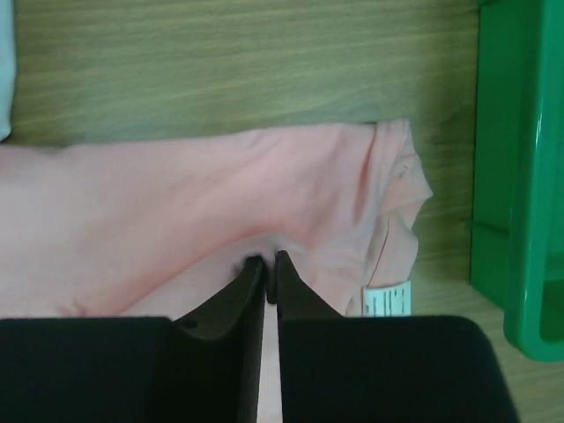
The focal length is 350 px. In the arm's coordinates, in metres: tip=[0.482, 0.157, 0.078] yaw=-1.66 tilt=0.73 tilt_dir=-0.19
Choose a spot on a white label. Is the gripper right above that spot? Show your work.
White label: pixel (382, 301)
Going straight down, the gripper lands at: (265, 235)
Gap right in the image: about 0.074 m
Gap up in the image: about -0.048 m
Image right, in the arm's axes = (cos(yaw), sin(yaw)) = (cos(-1.66), sin(-1.66)) = (-0.089, -0.996)
Image up, in the arm's axes = (-sin(yaw), cos(yaw)) = (0.996, -0.089)
Move = gap right * image right + gap up * image up = 0.074 * (-0.089, -0.996) + (-0.048) * (0.996, -0.089) = (-0.054, -0.069) m
Target = tip + move = (0.482, 0.157) + (-0.054, -0.069) = (0.428, 0.088) m
Distance to move = sqrt((-0.054)^2 + (-0.069)^2) = 0.088 m
Lined up (within 0.02 m)? 0.088 >= 0.02, so no
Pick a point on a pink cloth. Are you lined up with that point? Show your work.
Pink cloth: pixel (132, 228)
Going straight down, the gripper lands at: (265, 235)
Gap right in the image: about -0.077 m
Gap up in the image: about 0.004 m
Image right, in the arm's axes = (cos(yaw), sin(yaw)) = (cos(-1.66), sin(-1.66)) = (-0.089, -0.996)
Image up, in the arm's axes = (-sin(yaw), cos(yaw)) = (0.996, -0.089)
Move = gap right * image right + gap up * image up = -0.077 * (-0.089, -0.996) + 0.004 * (0.996, -0.089) = (0.011, 0.076) m
Target = tip + move = (0.482, 0.157) + (0.011, 0.076) = (0.493, 0.233) m
Distance to move = sqrt(0.011^2 + 0.076^2) = 0.077 m
Lined up (within 0.02 m)? 0.077 >= 0.02, so no
